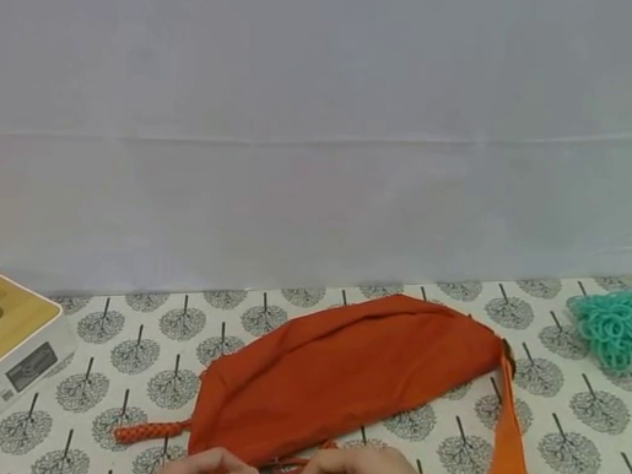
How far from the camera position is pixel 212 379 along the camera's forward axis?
512 millimetres

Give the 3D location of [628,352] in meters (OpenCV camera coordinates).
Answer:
(0.296, 0.123, 0.563)

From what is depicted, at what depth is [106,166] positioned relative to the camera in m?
0.54

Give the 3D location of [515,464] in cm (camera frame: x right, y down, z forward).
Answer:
(16.3, 20.7, 47.6)

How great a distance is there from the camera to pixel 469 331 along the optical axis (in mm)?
570

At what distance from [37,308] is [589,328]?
1.764 feet

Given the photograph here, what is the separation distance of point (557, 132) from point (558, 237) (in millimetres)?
140

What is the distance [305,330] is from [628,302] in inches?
12.53

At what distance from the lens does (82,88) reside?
0.48 metres

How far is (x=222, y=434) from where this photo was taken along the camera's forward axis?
48.1cm

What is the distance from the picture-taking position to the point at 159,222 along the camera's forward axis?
0.59 m

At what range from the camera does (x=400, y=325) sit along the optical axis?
56.7 cm

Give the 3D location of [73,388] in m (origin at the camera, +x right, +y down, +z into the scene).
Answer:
(-0.237, 0.164, 0.554)

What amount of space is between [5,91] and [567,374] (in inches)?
22.77

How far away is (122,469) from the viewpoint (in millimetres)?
487

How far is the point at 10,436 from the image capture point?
50.9cm
